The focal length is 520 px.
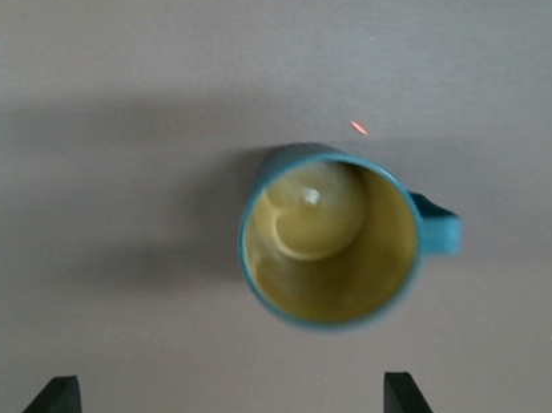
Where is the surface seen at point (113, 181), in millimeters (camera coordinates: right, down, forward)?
(-100, -16, 316)

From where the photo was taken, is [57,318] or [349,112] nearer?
[349,112]

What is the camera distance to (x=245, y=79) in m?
0.31

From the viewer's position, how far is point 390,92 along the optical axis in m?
0.31

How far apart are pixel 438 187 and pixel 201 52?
16.7cm

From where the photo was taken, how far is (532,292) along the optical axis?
33.8 centimetres

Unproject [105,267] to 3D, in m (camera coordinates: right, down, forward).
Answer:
(-0.109, 0.039, 0.327)

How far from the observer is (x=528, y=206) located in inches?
12.84

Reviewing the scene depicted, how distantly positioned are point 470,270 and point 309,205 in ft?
0.37

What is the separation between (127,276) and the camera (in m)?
0.33

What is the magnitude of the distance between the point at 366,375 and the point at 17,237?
244 mm

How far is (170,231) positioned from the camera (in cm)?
32.4

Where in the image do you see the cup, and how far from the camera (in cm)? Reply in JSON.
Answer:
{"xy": [330, 238], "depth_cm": 32.6}

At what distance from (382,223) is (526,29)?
145mm

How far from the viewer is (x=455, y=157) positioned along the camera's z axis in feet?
1.04

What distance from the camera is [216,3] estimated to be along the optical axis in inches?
11.68

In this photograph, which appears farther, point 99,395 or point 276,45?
point 99,395
